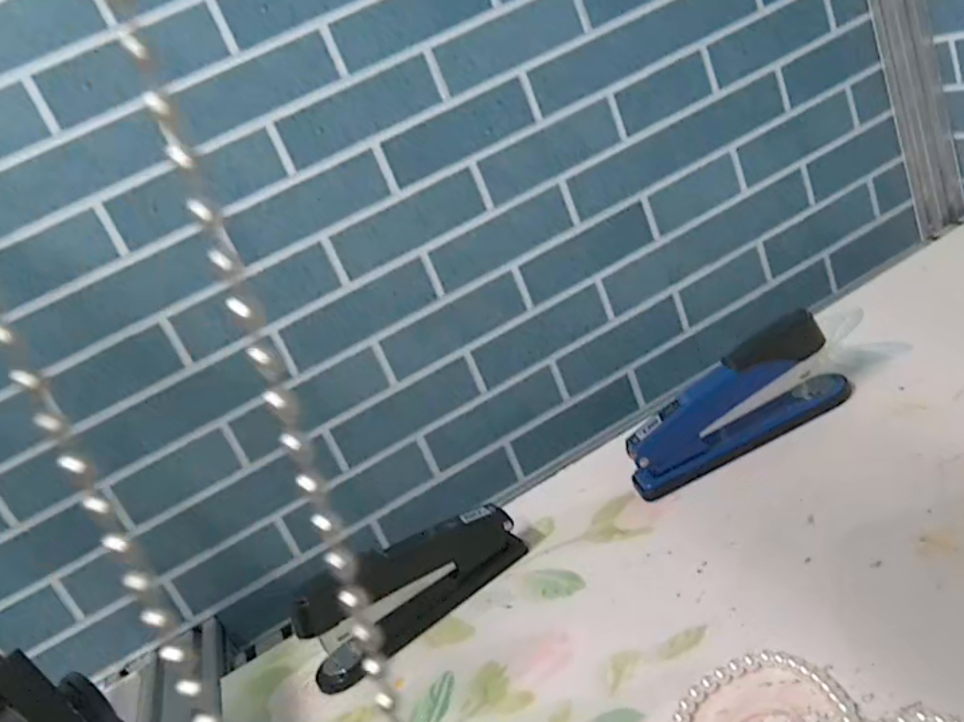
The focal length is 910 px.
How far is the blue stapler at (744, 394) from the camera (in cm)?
59.5
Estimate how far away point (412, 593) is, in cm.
59.3
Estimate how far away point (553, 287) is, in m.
0.76
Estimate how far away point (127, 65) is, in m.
0.60
